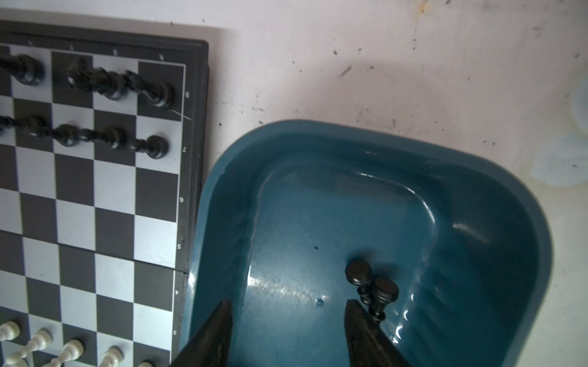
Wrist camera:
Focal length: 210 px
[request] If someone blew on the black pawn located at (154,146) from the side facing the middle of the photo, which way would it drift in the image, left or right?
[reply] Left
[request] With x increasing rightward, is the step dx from the image centre to the black pawn located at (154,146) positive?
[reply] No
[request] The black chessman located at (95,75) lands on which side, left or right, if the image is flipped side-to-side?
[reply] Right
